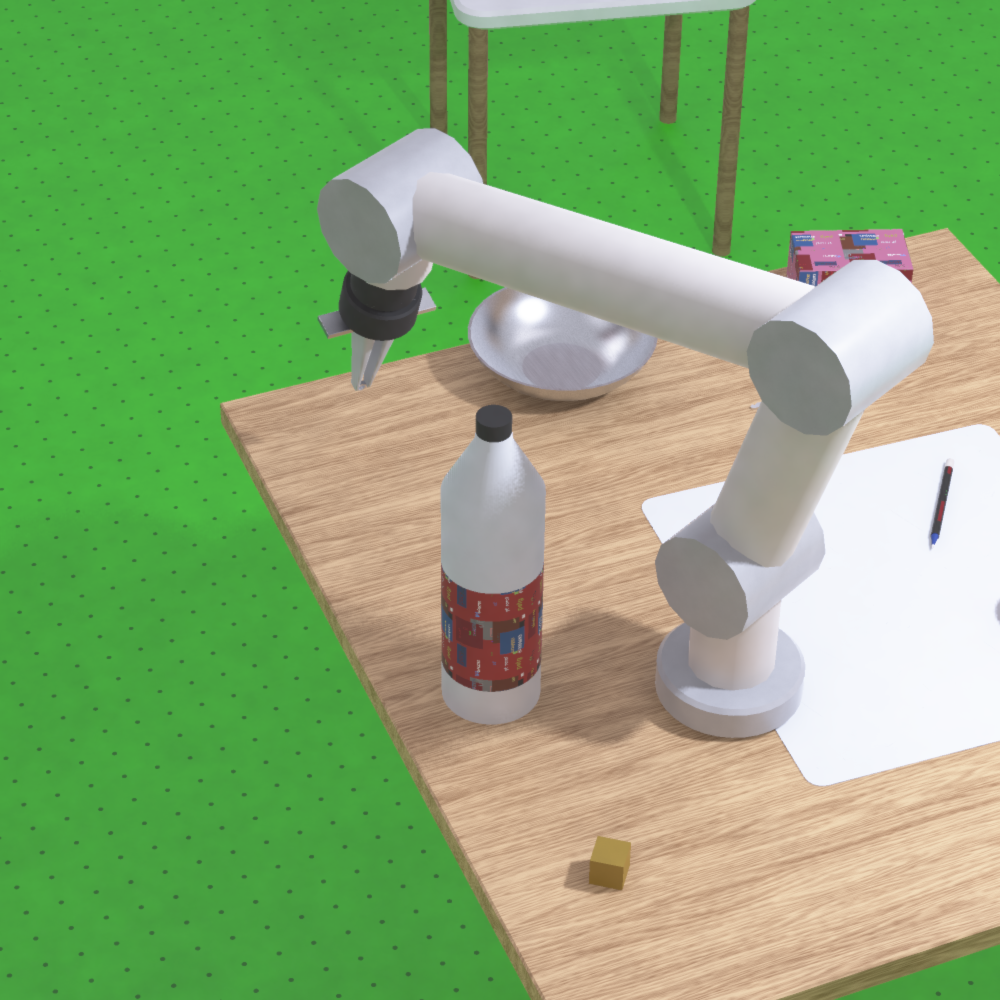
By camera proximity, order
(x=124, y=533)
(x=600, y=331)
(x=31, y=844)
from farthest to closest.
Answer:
(x=124, y=533) → (x=31, y=844) → (x=600, y=331)

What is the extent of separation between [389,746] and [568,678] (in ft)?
3.146

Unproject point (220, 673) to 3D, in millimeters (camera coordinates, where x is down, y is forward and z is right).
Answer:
(220, 3460, -355)

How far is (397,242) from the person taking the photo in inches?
91.16

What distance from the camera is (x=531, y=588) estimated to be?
2309mm

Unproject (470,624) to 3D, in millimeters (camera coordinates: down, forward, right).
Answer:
(106, 2320, -25)

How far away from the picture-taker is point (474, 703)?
2379 millimetres

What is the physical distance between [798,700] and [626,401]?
1.521 ft

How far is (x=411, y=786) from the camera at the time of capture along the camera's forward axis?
331.3 centimetres

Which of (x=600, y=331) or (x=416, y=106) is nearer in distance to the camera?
(x=600, y=331)

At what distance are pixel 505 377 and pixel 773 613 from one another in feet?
1.567

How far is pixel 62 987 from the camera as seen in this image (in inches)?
120.87

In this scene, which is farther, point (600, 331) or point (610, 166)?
point (610, 166)

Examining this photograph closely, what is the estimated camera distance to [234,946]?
3.118 meters

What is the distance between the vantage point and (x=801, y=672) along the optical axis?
2.396 metres

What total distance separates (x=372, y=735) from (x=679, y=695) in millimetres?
1060

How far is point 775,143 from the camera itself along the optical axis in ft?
14.484
